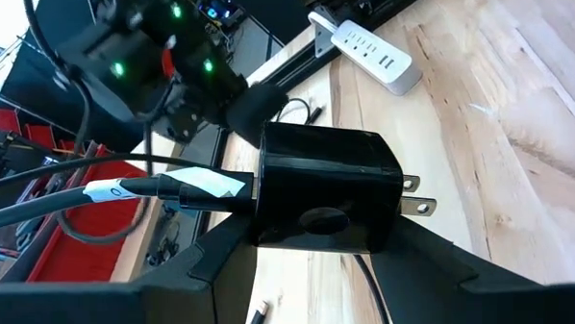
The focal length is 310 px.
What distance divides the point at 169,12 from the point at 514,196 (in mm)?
341

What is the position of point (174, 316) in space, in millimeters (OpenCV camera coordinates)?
(-16, 22, 43)

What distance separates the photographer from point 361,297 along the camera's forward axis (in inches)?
11.83

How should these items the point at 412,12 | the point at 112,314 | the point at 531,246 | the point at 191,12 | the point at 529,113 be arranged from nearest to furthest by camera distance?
1. the point at 112,314
2. the point at 531,246
3. the point at 529,113
4. the point at 191,12
5. the point at 412,12

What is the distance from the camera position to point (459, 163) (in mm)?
297

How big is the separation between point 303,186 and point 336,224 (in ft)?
0.050

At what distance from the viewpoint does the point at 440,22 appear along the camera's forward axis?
41.0 centimetres

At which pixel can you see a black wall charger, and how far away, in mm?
[326,185], 84 mm

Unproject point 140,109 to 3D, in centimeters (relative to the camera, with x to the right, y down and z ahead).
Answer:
(-13.6, -4.9, 28.7)

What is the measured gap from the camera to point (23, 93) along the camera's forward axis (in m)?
3.043

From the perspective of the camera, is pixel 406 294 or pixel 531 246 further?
pixel 531 246

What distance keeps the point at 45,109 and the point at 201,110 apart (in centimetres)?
373.8

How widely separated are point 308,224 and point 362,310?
0.812 ft

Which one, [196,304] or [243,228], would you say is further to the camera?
[243,228]

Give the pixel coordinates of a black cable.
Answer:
(84, 198)

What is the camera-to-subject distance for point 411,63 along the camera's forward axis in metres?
0.370

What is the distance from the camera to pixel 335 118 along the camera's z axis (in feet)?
1.542

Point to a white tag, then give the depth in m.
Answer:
(201, 185), 0.095 m

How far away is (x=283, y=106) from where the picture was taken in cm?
33.3

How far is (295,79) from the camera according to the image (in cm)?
60.1
